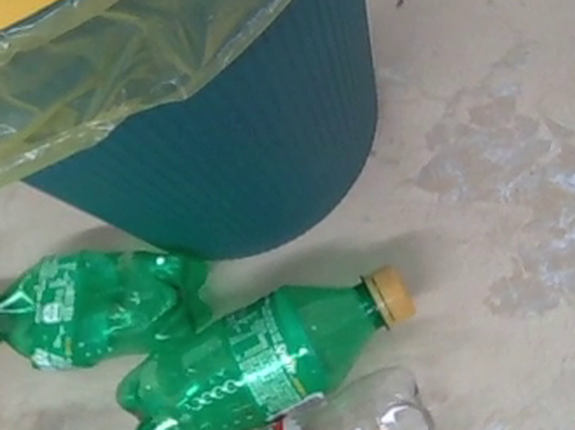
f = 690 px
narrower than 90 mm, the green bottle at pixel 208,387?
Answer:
yes
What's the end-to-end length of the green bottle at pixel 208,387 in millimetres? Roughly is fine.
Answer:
153 mm
